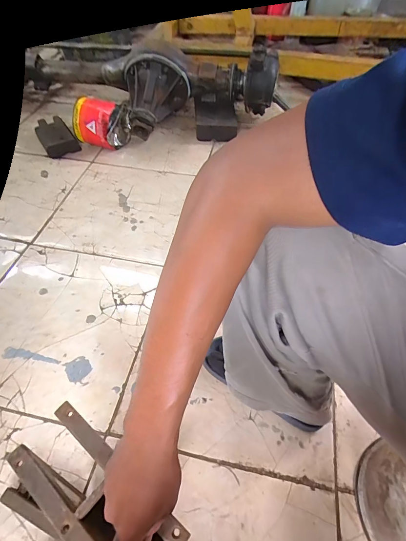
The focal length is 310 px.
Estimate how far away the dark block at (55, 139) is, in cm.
112.1
